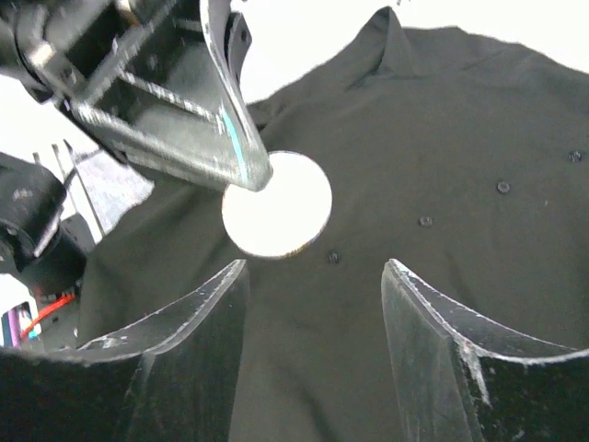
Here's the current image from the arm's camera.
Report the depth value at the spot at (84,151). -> 0.632m.
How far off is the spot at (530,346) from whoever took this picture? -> 0.068m.
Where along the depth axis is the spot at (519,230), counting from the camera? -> 0.368m.
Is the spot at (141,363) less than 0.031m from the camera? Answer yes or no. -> No.
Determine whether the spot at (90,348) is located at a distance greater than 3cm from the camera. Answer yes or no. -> Yes.
